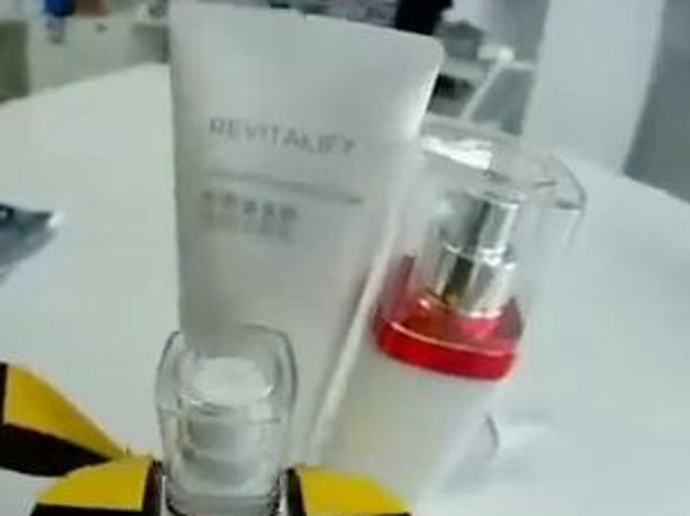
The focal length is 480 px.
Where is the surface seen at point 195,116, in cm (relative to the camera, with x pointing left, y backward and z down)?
(3.2, -9.9, -3.2)

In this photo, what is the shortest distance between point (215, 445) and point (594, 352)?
1.146 feet

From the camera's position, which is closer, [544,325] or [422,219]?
[422,219]

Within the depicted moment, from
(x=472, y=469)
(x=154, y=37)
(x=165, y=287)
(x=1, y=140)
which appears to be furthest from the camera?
(x=154, y=37)

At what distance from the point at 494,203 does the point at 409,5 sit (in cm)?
395.2

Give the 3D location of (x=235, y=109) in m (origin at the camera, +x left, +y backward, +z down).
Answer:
(0.023, -0.098, -0.032)

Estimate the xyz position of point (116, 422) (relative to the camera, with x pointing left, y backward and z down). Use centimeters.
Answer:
(10.8, -20.4, 8.3)

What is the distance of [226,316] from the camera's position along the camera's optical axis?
0.116 meters

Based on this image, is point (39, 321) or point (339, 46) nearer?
point (339, 46)

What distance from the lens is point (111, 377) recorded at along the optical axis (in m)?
0.227

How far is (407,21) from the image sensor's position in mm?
3499

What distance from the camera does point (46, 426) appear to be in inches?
3.97

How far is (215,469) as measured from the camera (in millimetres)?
92

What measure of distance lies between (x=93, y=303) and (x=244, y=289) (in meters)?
0.210

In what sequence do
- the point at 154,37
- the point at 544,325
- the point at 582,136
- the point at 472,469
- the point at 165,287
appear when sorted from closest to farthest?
the point at 472,469
the point at 165,287
the point at 544,325
the point at 154,37
the point at 582,136

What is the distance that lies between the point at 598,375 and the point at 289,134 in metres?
0.328

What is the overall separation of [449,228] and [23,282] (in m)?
0.290

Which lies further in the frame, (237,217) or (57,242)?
(57,242)

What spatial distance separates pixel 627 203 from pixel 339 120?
84.9 centimetres

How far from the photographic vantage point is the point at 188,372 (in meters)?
0.092

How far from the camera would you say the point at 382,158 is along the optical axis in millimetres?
102

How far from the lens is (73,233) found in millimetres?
335

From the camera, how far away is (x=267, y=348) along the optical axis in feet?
0.341
